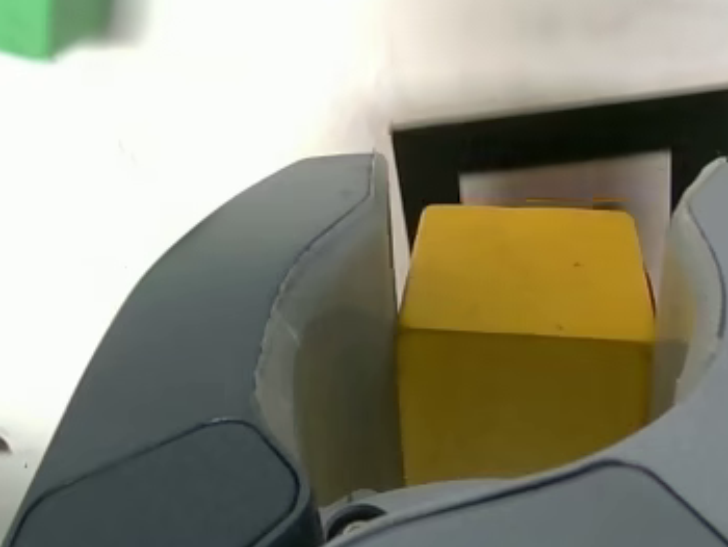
the spot at pixel (138, 487) depth estimate: 7.1 cm
the spot at pixel (716, 36) z-depth: 21.3 cm
the spot at pixel (408, 146) z distance from camera: 23.6 cm
viewer distance to the spot at pixel (3, 387): 29.5 cm
the spot at pixel (288, 159) depth (from camera): 24.0 cm
camera depth of the spot at pixel (525, 9): 21.3 cm
